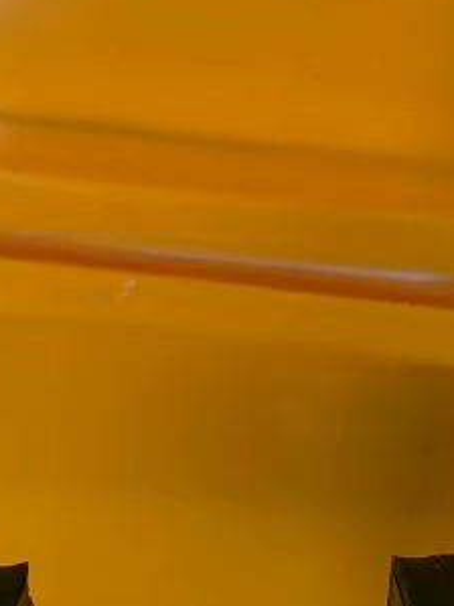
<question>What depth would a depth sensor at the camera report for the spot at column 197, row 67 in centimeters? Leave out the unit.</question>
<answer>24.0</answer>
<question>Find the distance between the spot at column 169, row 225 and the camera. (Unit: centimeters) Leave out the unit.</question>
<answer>18.9</answer>
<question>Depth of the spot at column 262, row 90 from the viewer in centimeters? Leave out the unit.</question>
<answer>24.4</answer>
